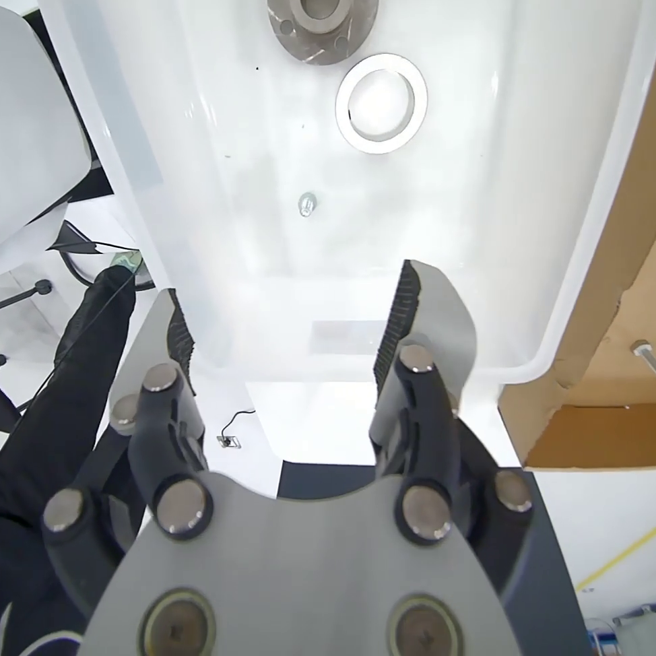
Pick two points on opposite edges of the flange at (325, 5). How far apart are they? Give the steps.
True size: about 5.6 cm
Endpoints: (267, 5), (378, 5)
Size in the image = 378 - 267 = 111 px
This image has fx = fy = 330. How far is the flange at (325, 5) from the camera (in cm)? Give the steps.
Depth = focal length * true size / size in the image = 330 * 5.6 / 111 = 16.6 cm
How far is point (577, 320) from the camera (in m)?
0.203
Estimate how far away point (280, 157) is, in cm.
21.3
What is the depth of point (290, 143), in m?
0.207
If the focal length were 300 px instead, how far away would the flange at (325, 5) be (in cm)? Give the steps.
Depth = focal length * true size / size in the image = 300 * 5.6 / 111 = 15.1 cm
